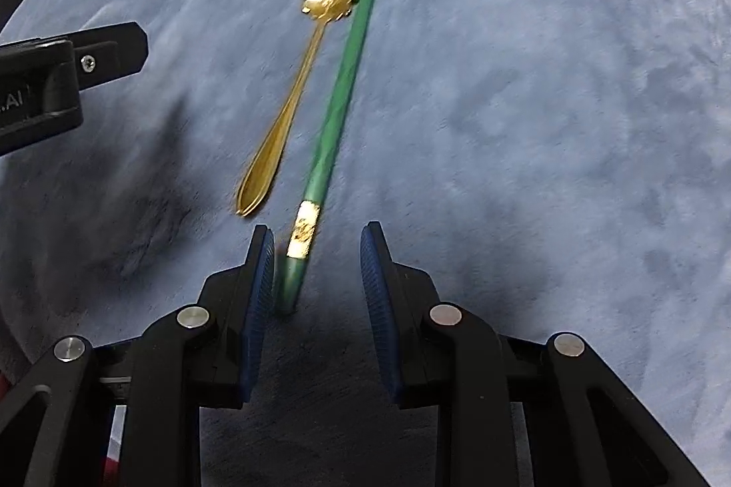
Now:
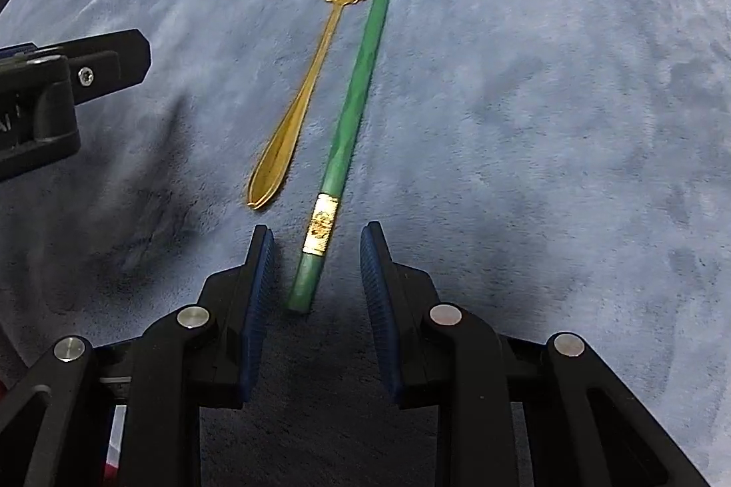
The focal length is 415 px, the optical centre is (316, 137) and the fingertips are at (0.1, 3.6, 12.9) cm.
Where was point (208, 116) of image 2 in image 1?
[200, 130]
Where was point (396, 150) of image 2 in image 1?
[374, 159]
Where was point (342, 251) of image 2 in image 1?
[324, 254]
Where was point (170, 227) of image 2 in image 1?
[167, 234]
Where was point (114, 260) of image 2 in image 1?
[114, 265]
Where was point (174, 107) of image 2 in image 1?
[169, 121]
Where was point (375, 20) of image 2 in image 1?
[356, 36]
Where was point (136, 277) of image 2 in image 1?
[134, 281]
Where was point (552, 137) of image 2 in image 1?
[525, 145]
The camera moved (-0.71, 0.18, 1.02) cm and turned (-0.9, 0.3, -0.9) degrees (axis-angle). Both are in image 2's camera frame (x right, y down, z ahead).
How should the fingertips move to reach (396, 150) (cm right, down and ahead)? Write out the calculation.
Same point in image 1: (374, 159)
Lens distortion: small
With the camera's turn undone = (374, 159) rotated by (0.9, -0.3, 0.9) degrees = (371, 153)
Disparity in x = 371 - 396 = -25 px
Pixels from centre = 371 - 316 = 55 px
Depth = (focal length * move right - pixels from centre * move ahead) / disparity = (415 * (-0.71) - 55 * 1.02) / (-25) = (-294.65 - 56.1) / (-25) = -350.75 / (-25) = 14.0 cm
Right of the camera = (x - centre x) * depth / focal length = (396 - 316) * 14.0 / 415 = 2.7 cm
Down from the camera = (y - centre y) * depth / focal length = (150 - 137) * 14.0 / 415 = 0.4 cm
From the fingertips = (right, down, depth) - fingertips = (2.7, 0.4, 14.0) - (0.1, 3.6, 12.9) = (2.6, -3.2, 1.1) cm
Between the fingers? no
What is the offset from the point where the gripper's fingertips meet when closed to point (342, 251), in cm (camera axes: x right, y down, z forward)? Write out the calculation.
Same point in image 1: (324, 254)
Lens distortion: small
With the camera's turn undone = (324, 254) rotated by (0.9, -0.3, 0.9) degrees = (320, 247)
Disparity in x = 320 - 342 = -22 px
Pixels from centre = 320 - 316 = 4 px
Depth = (focal length * move right - pixels from centre * move ahead) / disparity = (415 * (-0.71) - 4 * 1.02) / (-22) = (-294.65 - 4.08) / (-22) = -298.73 / (-22) = 13.6 cm
Right of the camera = (x - centre x) * depth / focal length = (342 - 316) * 13.6 / 415 = 0.9 cm
Down from the camera = (y - centre y) * depth / focal length = (251 - 137) * 13.6 / 415 = 3.7 cm
From the fingertips = (right, down, depth) - fingertips = (0.9, 3.7, 13.6) - (0.1, 3.6, 12.9) = (0.8, 0.1, 0.7) cm
Between the fingers? maybe
